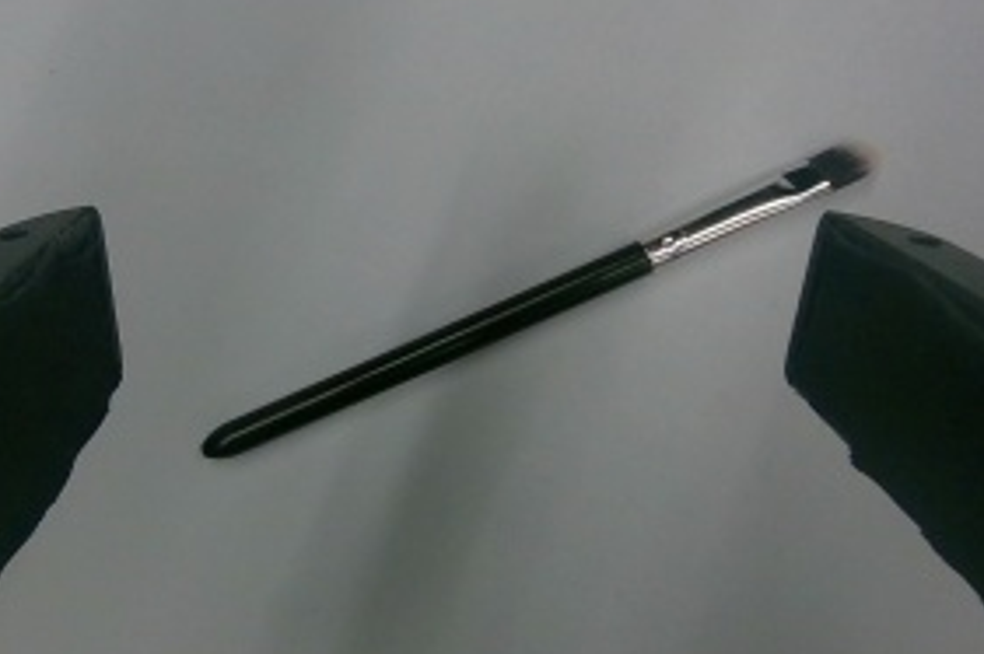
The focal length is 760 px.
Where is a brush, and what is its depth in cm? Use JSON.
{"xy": [534, 309], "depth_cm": 16.5}
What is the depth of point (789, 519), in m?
0.163
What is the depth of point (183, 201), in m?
0.173
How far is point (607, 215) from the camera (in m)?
0.167
